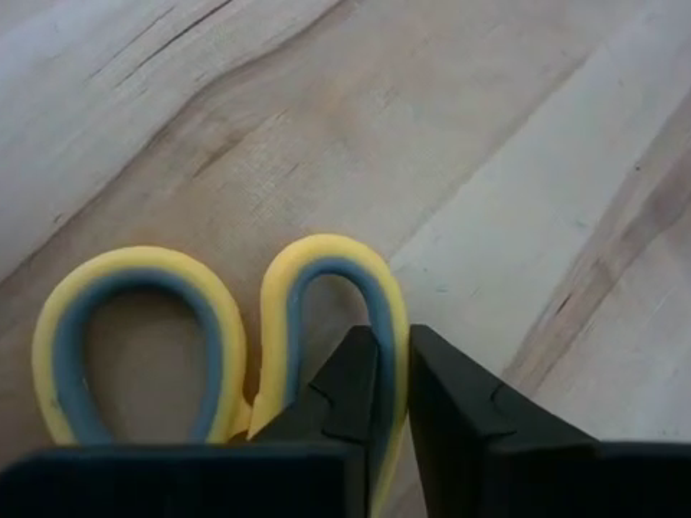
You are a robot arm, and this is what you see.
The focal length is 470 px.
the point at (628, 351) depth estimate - 12.7 centimeters
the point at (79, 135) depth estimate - 8.6 centimeters
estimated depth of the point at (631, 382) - 12.7 centimeters
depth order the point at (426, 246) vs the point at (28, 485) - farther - the point at (426, 246)
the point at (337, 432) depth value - 6.0 centimeters
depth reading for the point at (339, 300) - 10.0 centimeters
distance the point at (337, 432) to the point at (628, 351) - 10.3 centimeters
